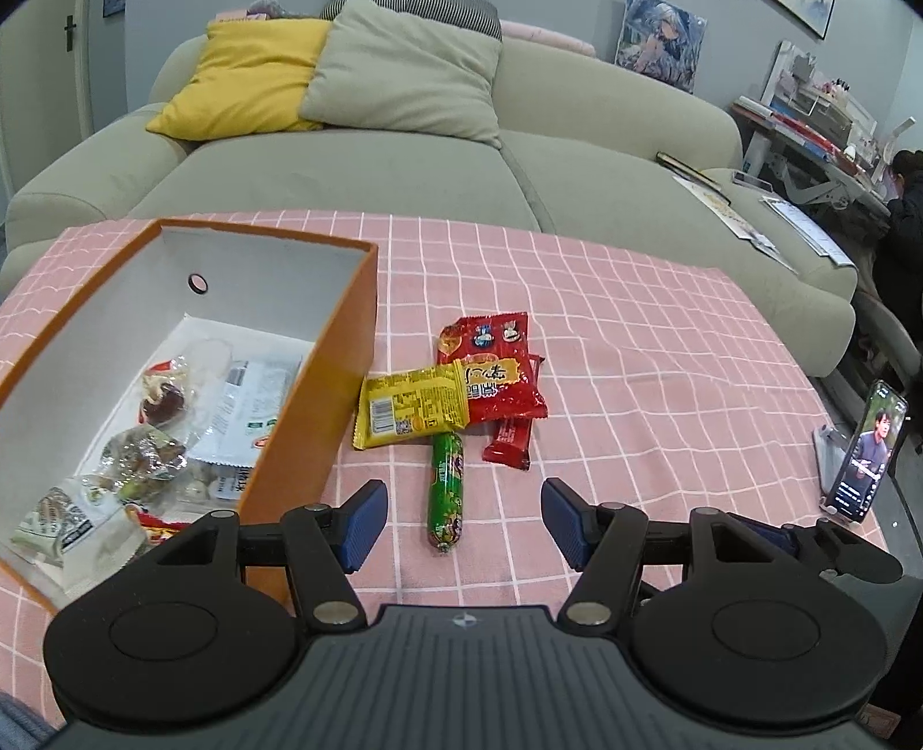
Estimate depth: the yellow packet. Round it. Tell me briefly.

Seen from the camera, the yellow packet lies at a depth of 32cm.

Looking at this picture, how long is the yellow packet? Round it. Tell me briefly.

Physically, the yellow packet is about 8cm in length.

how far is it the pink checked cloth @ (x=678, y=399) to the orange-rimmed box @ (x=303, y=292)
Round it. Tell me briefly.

The distance of the pink checked cloth @ (x=678, y=399) from the orange-rimmed box @ (x=303, y=292) is about 37cm.

